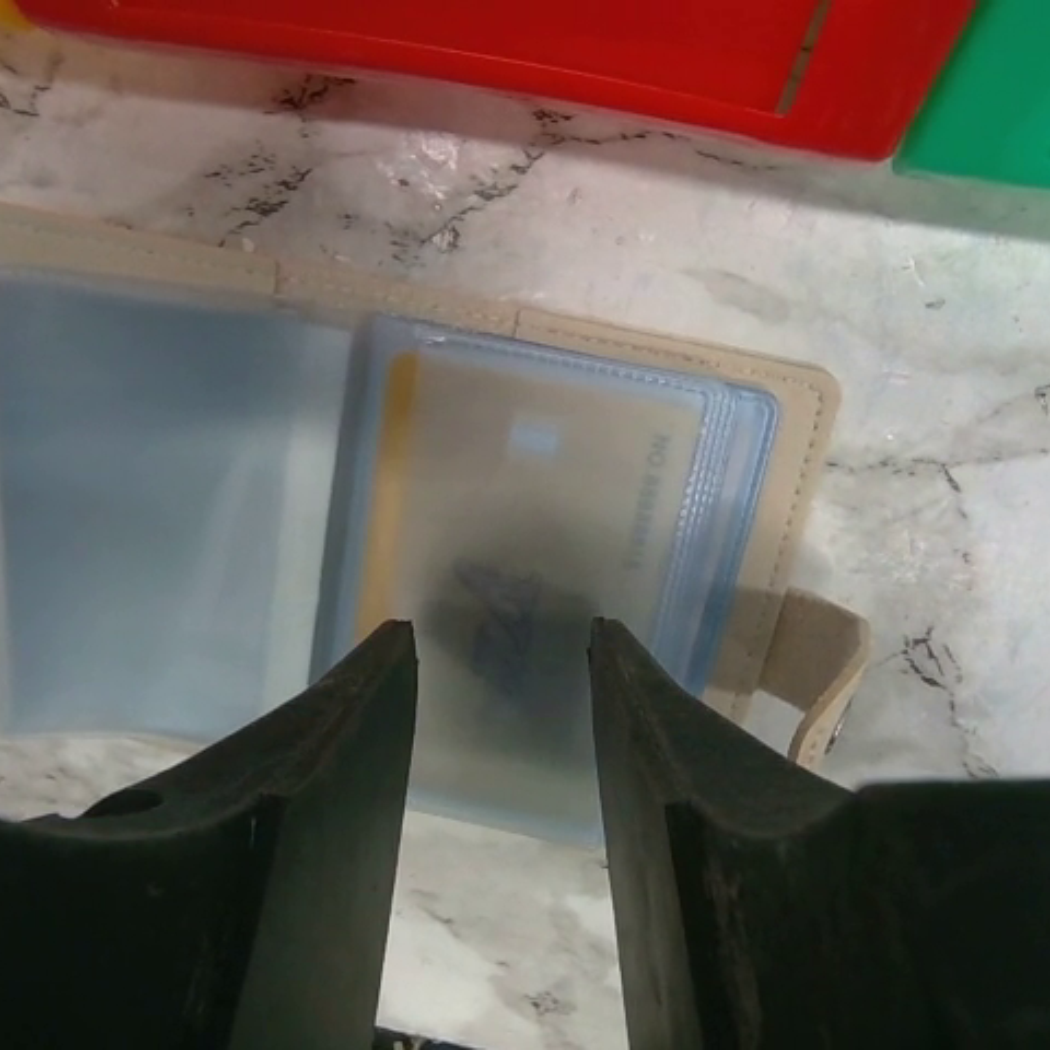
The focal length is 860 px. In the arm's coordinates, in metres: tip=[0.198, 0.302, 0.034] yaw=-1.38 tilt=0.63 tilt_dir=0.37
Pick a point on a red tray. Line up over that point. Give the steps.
Red tray: pixel (808, 75)
Where the gripper would land: (515, 607)
Error right in the image ≈ 0.044 m
Error up in the image ≈ 0.083 m
Image right, in the arm's axes = (cos(yaw), sin(yaw)) = (cos(-1.38), sin(-1.38)) = (0.190, -0.982)
Image up, in the arm's axes = (-sin(yaw), cos(yaw)) = (0.982, 0.190)
Move = error right * image right + error up * image up = 0.044 * (0.190, -0.982) + 0.083 * (0.982, 0.190) = (0.090, -0.027) m
Goal = tip + move = (0.198, 0.302) + (0.090, -0.027) = (0.288, 0.275) m
Length of the move = sqrt(0.090^2 + (-0.027)^2) = 0.094 m
Lined up already (within 0.02 m)? 0.094 >= 0.02, so no
